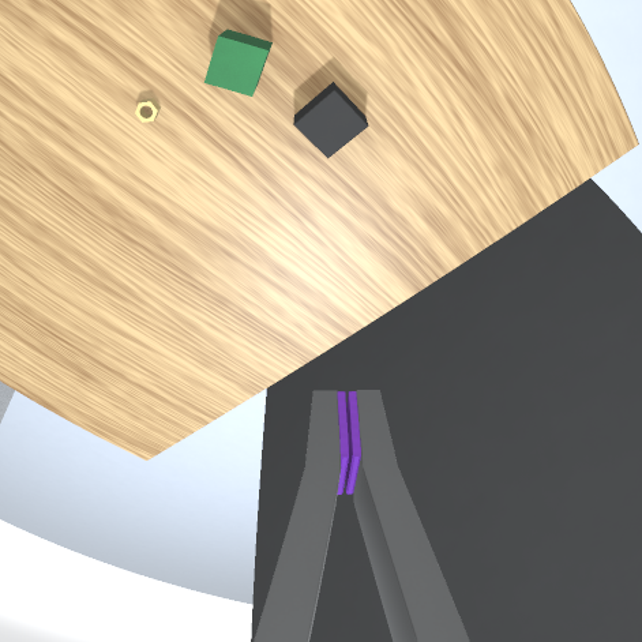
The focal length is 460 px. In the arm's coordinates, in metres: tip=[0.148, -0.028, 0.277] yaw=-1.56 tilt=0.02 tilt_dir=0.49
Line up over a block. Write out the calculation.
Block: pixel (330, 120)
Where the gripper would land: (324, 113)
Gap right in the image ≈ 0.004 m
Gap up in the image ≈ -0.005 m
Image right, in the arm's axes = (cos(yaw), sin(yaw)) = (cos(-1.56), sin(-1.56)) = (0.011, -1.000)
Image up, in the arm's axes = (-sin(yaw), cos(yaw)) = (1.000, 0.011)
Move = gap right * image right + gap up * image up = 0.004 * (0.011, -1.000) + (-0.005) * (1.000, 0.011) = (-0.005, -0.004) m
Target = tip + move = (0.148, -0.028) + (-0.005, -0.004) = (0.143, -0.032) m
Length of the move = sqrt((-0.005)^2 + (-0.004)^2) = 0.006 m
Lined up before the move (within 0.02 m)? 0.006 < 0.02, so yes
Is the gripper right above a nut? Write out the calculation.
Nut: pixel (143, 115)
Where the gripper would land: (324, 113)
Gap right in the image ≈ -0.136 m
Gap up in the image ≈ -0.003 m
Image right, in the arm's axes = (cos(yaw), sin(yaw)) = (cos(-1.56), sin(-1.56)) = (0.011, -1.000)
Image up, in the arm's axes = (-sin(yaw), cos(yaw)) = (1.000, 0.011)
Move = gap right * image right + gap up * image up = -0.136 * (0.011, -1.000) + (-0.003) * (1.000, 0.011) = (-0.004, 0.136) m
Target = tip + move = (0.148, -0.028) + (-0.004, 0.136) = (0.144, 0.108) m
Length of the move = sqrt((-0.004)^2 + 0.136^2) = 0.136 m
Lined up (within 0.02 m)? 0.136 >= 0.02, so no
